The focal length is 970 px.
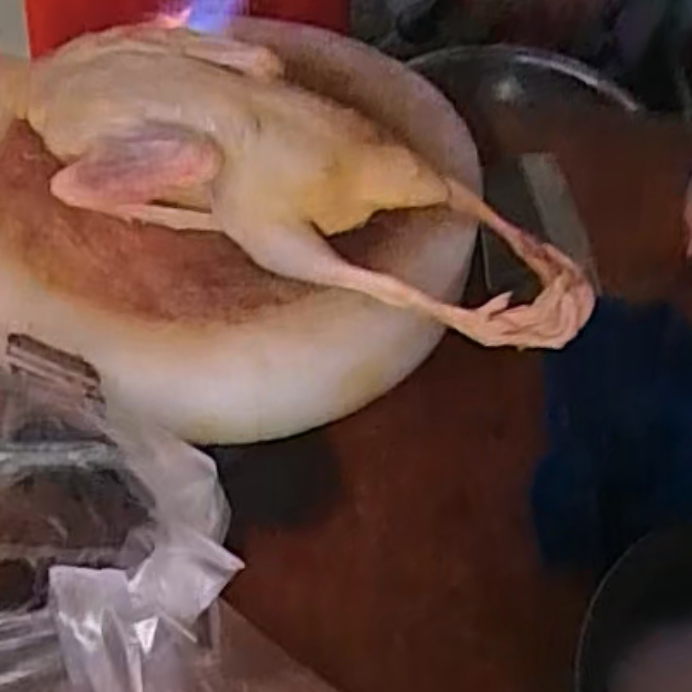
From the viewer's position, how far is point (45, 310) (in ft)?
2.215

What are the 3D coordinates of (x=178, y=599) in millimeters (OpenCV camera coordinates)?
(-74, 112, 434)

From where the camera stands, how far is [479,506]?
0.682 metres

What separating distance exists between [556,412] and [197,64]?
0.362 meters

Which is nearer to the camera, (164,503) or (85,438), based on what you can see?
(164,503)

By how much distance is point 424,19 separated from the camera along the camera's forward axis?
1560mm

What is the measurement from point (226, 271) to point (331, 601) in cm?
24.3

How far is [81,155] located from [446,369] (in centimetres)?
30.6

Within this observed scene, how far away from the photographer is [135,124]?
68.2cm

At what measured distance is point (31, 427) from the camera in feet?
2.124

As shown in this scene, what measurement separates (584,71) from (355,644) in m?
0.851

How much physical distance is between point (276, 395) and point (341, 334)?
0.201 feet

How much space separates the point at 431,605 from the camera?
0.650m

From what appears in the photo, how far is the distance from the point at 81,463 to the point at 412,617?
0.240m

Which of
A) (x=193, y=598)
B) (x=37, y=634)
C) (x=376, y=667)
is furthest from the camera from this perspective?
(x=376, y=667)

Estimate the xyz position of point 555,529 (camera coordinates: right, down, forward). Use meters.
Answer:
(0.145, 0.127, 0.670)

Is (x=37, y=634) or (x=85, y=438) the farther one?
(x=85, y=438)

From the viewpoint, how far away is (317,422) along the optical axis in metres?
0.708

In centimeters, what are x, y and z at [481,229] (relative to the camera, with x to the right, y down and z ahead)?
(10.2, -8.7, 72.7)

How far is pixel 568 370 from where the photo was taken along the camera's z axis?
0.731 metres

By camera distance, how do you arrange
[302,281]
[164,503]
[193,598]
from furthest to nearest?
[302,281] → [164,503] → [193,598]

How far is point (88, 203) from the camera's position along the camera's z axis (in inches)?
28.08
